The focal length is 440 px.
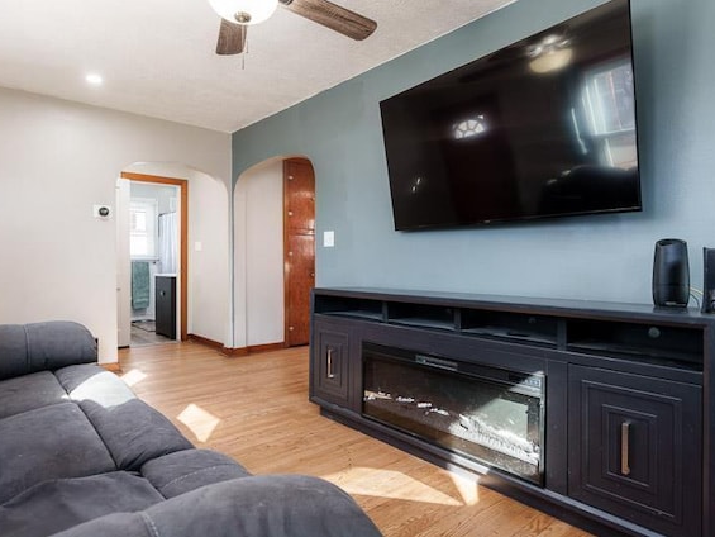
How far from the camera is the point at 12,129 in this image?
3694mm

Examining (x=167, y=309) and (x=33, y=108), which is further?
(x=167, y=309)

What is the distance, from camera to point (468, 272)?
2.71 metres

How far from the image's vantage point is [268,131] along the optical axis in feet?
14.5

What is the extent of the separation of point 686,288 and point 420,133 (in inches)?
62.9

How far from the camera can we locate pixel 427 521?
1.83m

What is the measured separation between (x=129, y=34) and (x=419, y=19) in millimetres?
1803

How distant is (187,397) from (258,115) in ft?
8.97

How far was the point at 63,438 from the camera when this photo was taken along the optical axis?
1445 millimetres

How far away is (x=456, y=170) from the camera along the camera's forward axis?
257 centimetres

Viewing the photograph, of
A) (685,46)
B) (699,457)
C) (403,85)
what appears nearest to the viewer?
(699,457)

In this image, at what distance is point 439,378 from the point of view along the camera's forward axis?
92.0 inches

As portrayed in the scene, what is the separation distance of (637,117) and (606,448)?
53.5 inches

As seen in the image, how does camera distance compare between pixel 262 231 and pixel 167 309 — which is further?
pixel 167 309

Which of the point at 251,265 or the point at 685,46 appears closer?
the point at 685,46

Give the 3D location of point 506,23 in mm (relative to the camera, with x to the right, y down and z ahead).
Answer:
(839, -1378, 2512)

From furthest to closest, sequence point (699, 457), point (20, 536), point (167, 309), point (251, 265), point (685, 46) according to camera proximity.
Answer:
point (167, 309)
point (251, 265)
point (685, 46)
point (699, 457)
point (20, 536)

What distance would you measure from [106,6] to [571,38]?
2.42 meters

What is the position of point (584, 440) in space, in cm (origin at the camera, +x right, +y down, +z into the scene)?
(88, 67, 175)

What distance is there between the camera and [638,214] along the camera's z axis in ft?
6.67

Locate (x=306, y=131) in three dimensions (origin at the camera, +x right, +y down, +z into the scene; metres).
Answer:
(-0.46, -1.23, 3.97)

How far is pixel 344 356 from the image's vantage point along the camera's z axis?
2.85m

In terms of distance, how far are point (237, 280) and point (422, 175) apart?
2.98m
